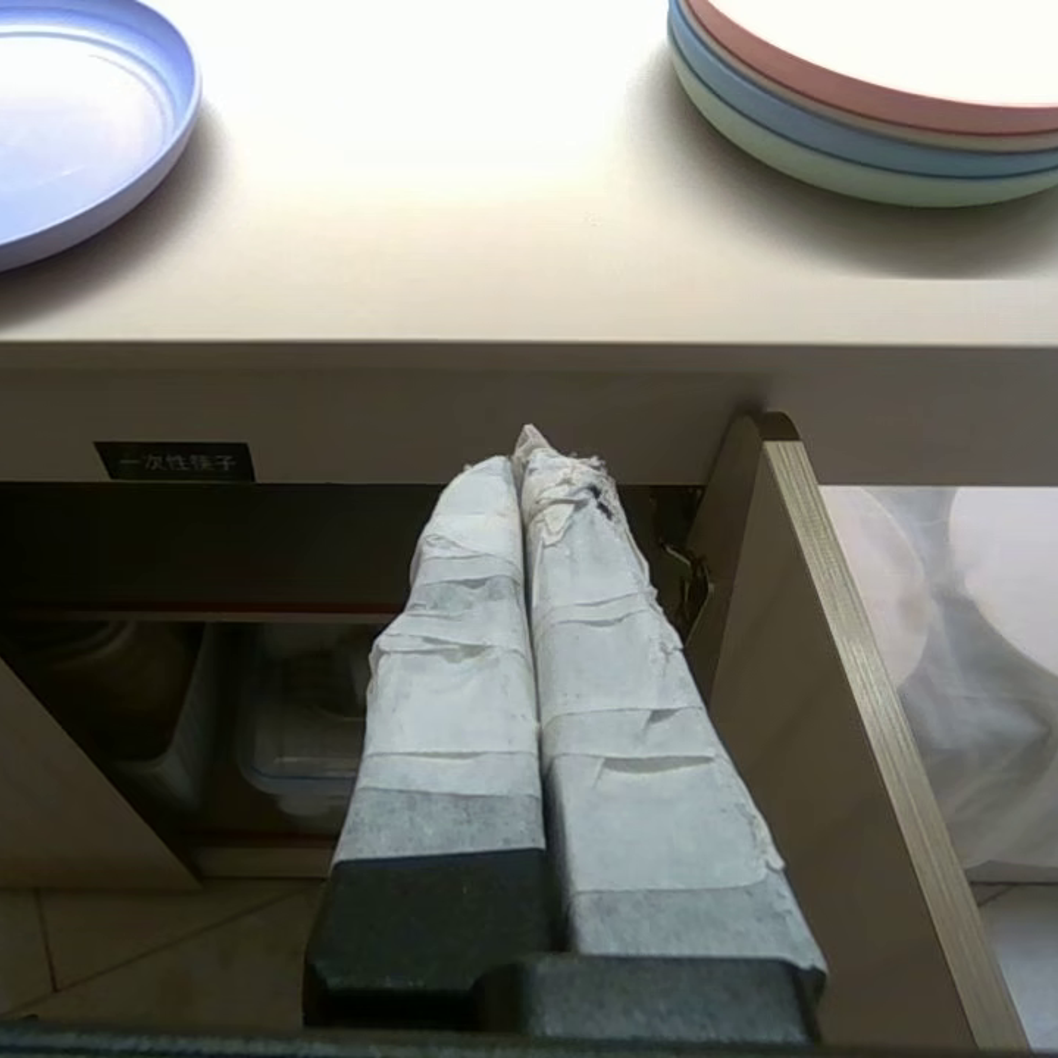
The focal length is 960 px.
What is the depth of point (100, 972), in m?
1.03
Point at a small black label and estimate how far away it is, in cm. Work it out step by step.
Pixel: (174, 460)
Opposite edges: (102, 462), (252, 462)
Apparent size = 252 - 102 = 150 px
Physical size ~ 6.4 cm
Distance = focal length * physical size / apparent size = 960 * 6.4 / 150 = 41.0 cm
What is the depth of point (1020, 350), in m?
0.34
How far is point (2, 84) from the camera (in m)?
0.42
